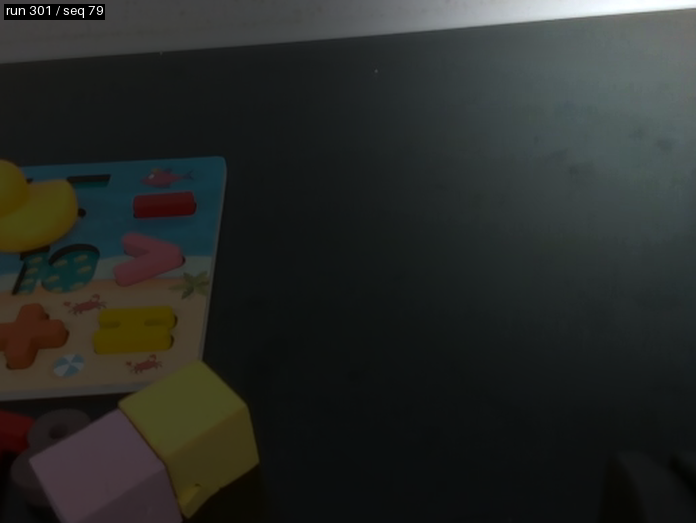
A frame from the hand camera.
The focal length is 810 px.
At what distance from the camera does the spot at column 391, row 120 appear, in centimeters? Its depth is about 50.0 cm.
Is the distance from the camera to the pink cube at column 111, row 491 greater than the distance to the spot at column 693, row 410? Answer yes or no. No.
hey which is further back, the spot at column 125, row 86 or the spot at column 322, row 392 The spot at column 125, row 86, I'd say.
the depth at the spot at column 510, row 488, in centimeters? Estimated at 31.5 cm.
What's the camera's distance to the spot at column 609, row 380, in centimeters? I'd estimate 35.1 cm.
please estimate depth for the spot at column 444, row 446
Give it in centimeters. I'd say 32.7 cm.
